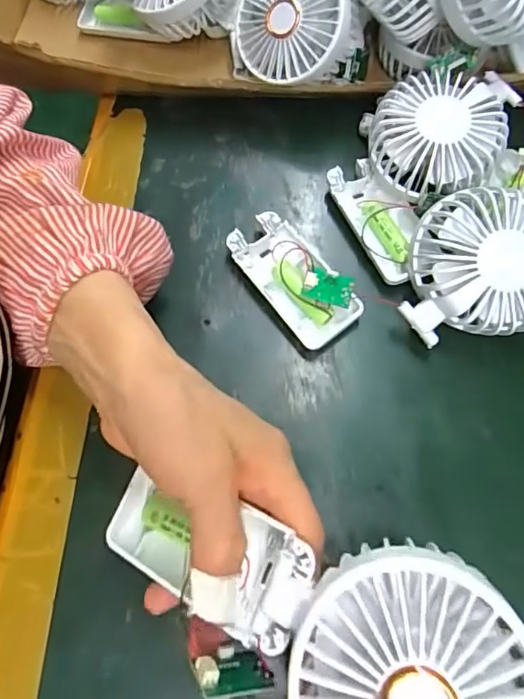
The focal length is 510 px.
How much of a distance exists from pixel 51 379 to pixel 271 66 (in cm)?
25.7

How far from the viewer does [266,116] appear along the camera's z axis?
37.0 centimetres

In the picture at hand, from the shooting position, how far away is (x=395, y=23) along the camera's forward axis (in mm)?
301

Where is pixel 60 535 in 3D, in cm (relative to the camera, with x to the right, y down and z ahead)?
(-10.4, 9.0, 29.5)

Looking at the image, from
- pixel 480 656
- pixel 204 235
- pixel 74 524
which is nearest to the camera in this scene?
pixel 480 656

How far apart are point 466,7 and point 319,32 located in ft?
0.308

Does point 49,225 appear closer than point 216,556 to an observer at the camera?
No

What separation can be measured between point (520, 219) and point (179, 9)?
0.905 ft

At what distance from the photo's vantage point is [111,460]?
0.309 meters

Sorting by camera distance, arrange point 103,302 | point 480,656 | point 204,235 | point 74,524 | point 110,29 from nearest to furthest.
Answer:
1. point 480,656
2. point 103,302
3. point 74,524
4. point 204,235
5. point 110,29

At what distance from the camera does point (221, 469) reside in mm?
207

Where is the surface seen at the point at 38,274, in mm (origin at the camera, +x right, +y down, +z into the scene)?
(-108, -39, 249)

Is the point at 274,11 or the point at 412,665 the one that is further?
the point at 274,11

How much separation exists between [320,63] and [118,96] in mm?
167

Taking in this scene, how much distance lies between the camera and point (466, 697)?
0.196 m

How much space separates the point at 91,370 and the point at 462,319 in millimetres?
198

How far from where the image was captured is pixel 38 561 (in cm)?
29.1

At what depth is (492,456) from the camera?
11.92 inches

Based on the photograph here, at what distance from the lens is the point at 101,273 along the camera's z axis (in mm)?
251

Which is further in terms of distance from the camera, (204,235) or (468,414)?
(204,235)

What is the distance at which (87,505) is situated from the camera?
0.985 ft

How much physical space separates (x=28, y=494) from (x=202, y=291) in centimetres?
14.4

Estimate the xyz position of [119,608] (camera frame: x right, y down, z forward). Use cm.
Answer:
(-6.9, 12.1, 28.8)
